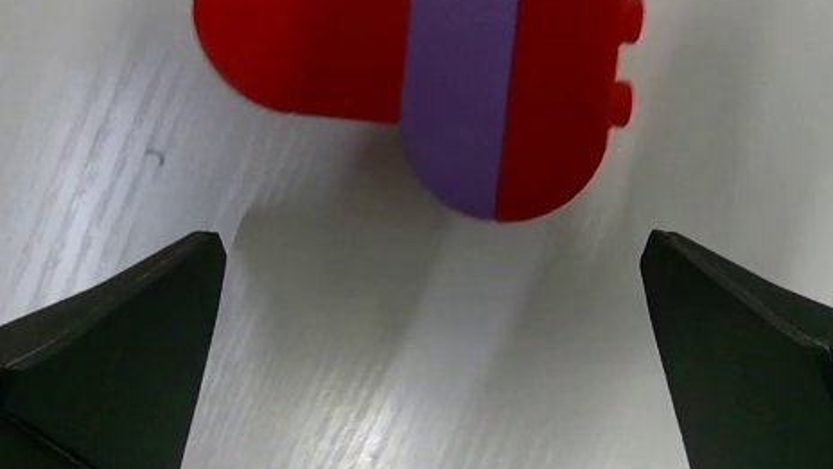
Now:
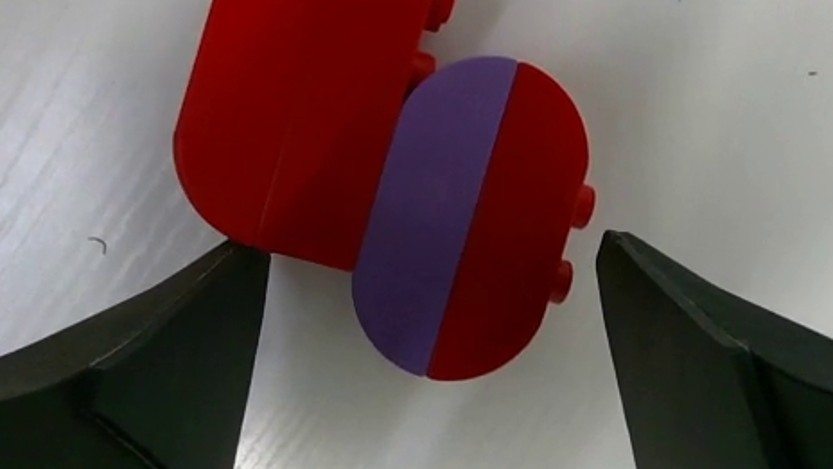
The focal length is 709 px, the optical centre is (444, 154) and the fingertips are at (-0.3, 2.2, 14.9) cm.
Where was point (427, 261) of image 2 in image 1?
[472, 100]
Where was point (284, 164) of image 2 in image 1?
[307, 22]
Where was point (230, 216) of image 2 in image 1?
[264, 86]
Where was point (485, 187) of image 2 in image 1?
[520, 12]
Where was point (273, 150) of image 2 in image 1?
[293, 9]
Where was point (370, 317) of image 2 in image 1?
[425, 168]
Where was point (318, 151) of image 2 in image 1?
[339, 4]
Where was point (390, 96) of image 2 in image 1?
out of view
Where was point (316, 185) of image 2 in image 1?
[344, 40]
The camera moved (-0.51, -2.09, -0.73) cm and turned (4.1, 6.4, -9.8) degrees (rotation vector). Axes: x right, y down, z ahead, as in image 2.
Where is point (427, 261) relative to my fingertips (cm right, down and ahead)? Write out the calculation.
Same point in image 1: (472, 100)
Lens distortion: small
Corrected for the turn = (472, 100) rotated by (-4.1, -6.4, 9.8) degrees = (398, 149)
Shift in y = 149 - 261 = -112 px
Pixels from centre = 149 - 154 = -5 px
Depth = (focal length × move down - pixels from centre × move ahead) / shift = (709 × (-2.09) - (-5) × (-0.73)) / (-112) = (-1481.81 - 3.65) / (-112) = -1485.46 / (-112) = 13.3 cm
Right of the camera = (x - centre x) × depth / focal length = (427 - 444) × 13.3 / 709 = -0.3 cm
Down from the camera = (y - centre y) × depth / focal length = (261 - 154) × 13.3 / 709 = 2.0 cm
From the fingertips = (right, down, depth) - fingertips = (-0.3, 2.0, 13.3) - (-0.3, 2.2, 14.9) = (0.0, -0.2, -1.6) cm
Would the fingertips close on that exact spot? maybe
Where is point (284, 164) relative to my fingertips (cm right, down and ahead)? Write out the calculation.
Same point in image 1: (307, 22)
Lens distortion: small
Corrected for the turn = (307, 22) rotated by (-4.1, -6.4, 9.8) degrees = (246, 42)
Shift in y = 42 - 164 = -122 px
Pixels from centre = 42 - 154 = -112 px
Depth = (focal length × move down - pixels from centre × move ahead) / shift = (709 × (-2.09) - (-112) × (-0.73)) / (-122) = (-1481.81 - 81.76) / (-122) = -1563.57 / (-122) = 12.8 cm
Right of the camera = (x - centre x) × depth / focal length = (284 - 444) × 12.8 / 709 = -2.9 cm
Down from the camera = (y - centre y) × depth / focal length = (164 - 154) × 12.8 / 709 = 0.2 cm
From the fingertips = (right, down, depth) - fingertips = (-2.9, 0.2, 12.8) - (-0.3, 2.2, 14.9) = (-2.6, -2.0, -2.1) cm
Would the fingertips close on that exact spot? no
